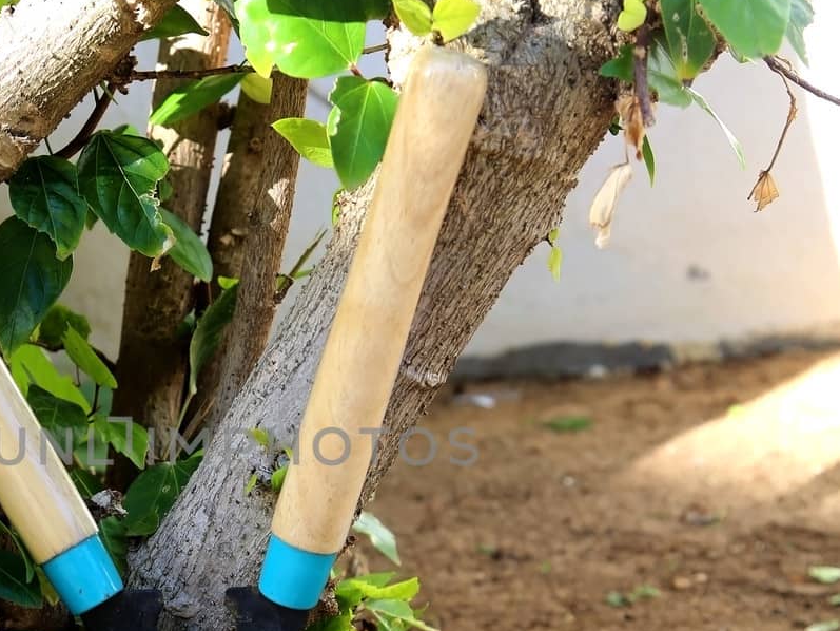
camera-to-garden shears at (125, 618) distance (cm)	101.2
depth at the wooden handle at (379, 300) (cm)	94.8
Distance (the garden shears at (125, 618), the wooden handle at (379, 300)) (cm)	18.9
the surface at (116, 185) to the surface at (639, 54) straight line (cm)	28.2
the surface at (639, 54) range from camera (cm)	96.1
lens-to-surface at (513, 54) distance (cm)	96.8
